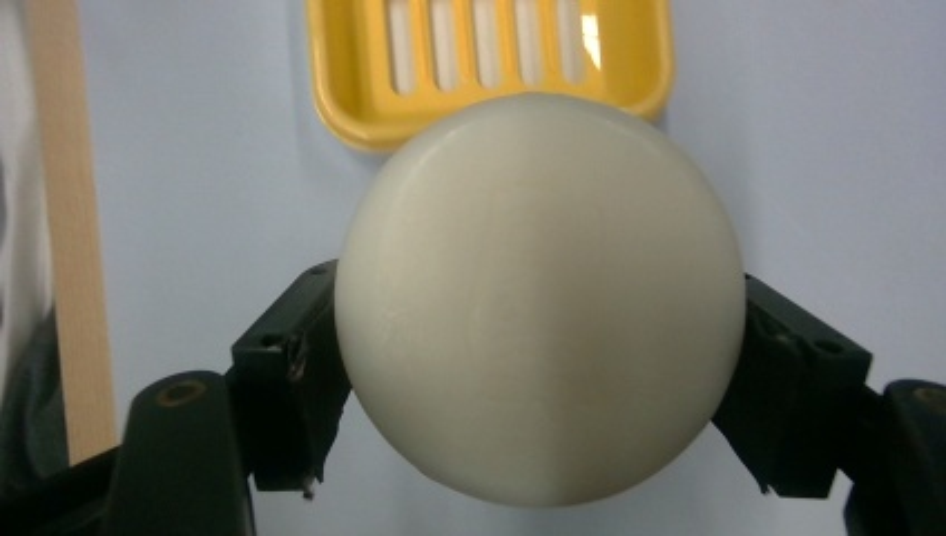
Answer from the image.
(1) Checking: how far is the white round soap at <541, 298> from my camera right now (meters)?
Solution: 0.059 m from the camera.
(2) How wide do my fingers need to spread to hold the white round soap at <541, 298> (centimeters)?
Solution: Something like 5.4 cm.
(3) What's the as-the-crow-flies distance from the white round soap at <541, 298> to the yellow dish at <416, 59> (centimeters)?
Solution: 16.5 cm
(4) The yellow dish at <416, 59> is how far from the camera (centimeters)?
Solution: Approximately 19.5 cm.
